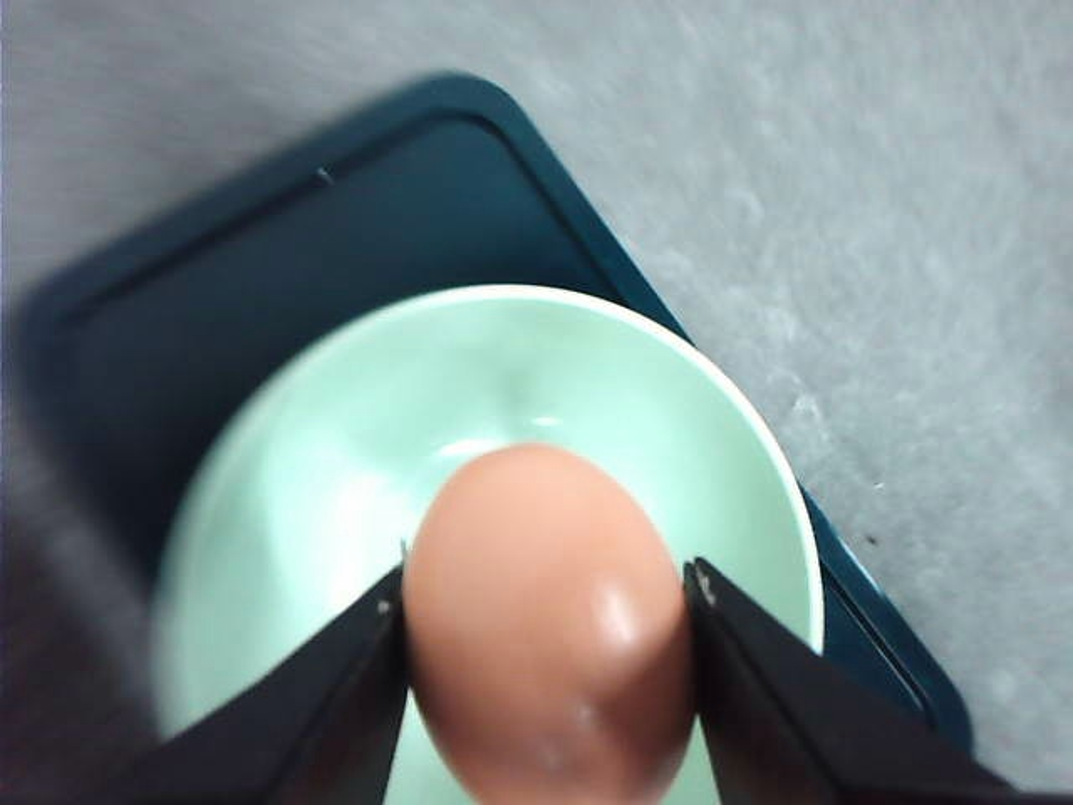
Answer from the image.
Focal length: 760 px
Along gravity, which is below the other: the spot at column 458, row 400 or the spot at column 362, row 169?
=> spot at column 362, row 169
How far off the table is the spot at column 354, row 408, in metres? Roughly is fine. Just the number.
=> 0.04
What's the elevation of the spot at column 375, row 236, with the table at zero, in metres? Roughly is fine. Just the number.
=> 0.00
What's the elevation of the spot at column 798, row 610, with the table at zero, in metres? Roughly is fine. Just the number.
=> 0.06
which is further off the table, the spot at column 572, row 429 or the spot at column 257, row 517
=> spot at column 257, row 517
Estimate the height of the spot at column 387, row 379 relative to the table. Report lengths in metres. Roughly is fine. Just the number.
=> 0.04
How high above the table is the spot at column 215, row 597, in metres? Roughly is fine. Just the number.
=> 0.05
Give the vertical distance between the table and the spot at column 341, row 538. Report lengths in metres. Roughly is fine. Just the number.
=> 0.02
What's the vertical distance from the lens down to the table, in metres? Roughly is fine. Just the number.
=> 0.22
